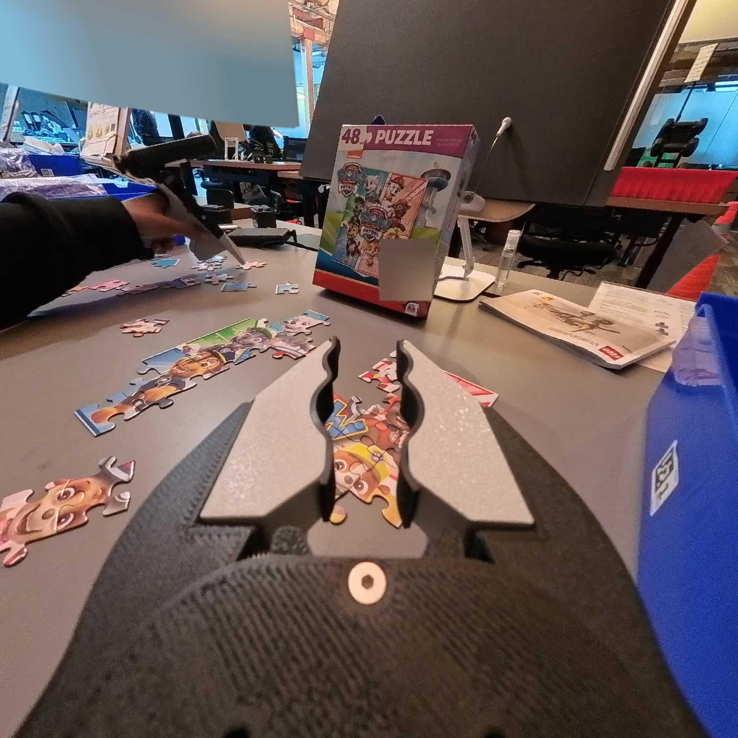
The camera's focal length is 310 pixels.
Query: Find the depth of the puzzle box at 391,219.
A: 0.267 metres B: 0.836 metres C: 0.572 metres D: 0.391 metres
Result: D: 0.391 metres
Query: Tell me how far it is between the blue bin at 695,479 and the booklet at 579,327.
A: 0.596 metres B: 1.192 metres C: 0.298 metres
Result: C: 0.298 metres
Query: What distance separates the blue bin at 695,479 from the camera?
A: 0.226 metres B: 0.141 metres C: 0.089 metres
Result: B: 0.141 metres
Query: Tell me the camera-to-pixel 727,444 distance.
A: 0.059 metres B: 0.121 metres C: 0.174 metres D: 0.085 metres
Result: B: 0.121 metres
